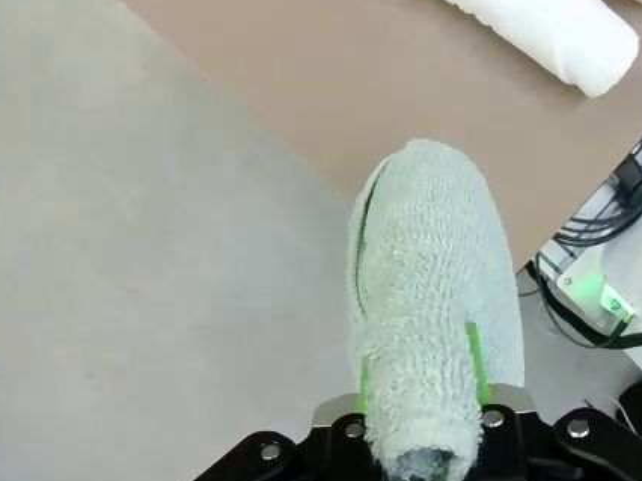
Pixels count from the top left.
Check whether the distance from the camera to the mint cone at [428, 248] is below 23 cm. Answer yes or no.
Yes

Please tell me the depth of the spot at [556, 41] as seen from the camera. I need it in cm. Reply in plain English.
In this image, the depth of the spot at [556, 41] is roughly 44.4 cm.

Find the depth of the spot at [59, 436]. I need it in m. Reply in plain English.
The distance between the lens and the spot at [59, 436] is 1.874 m.

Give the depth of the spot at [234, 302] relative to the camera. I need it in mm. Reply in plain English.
In camera coordinates, the spot at [234, 302] has a depth of 1608 mm.

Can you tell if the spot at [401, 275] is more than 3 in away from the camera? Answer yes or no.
Yes

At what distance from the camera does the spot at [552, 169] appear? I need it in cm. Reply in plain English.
The spot at [552, 169] is at a depth of 54.5 cm.

